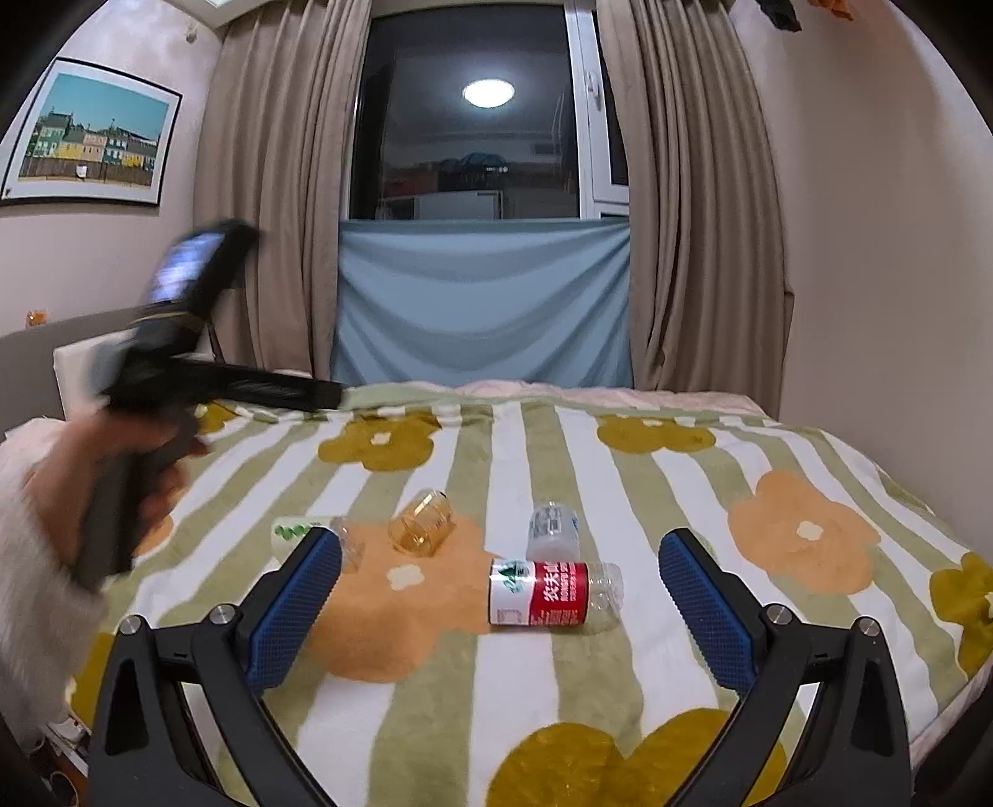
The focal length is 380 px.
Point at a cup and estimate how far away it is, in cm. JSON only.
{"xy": [422, 522], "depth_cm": 44.6}
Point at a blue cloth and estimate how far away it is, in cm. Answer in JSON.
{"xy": [485, 305], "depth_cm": 124.6}
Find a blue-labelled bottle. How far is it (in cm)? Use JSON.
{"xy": [553, 528], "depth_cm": 39.9}
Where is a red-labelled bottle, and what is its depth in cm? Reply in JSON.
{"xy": [553, 593], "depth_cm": 30.9}
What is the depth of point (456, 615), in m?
0.343
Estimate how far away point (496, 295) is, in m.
1.236
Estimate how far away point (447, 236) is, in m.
1.176
